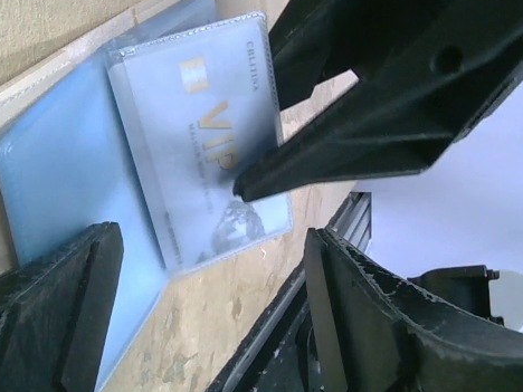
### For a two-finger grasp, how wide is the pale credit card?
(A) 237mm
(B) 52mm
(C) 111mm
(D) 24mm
B

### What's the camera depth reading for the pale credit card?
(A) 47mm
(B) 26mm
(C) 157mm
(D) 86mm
C

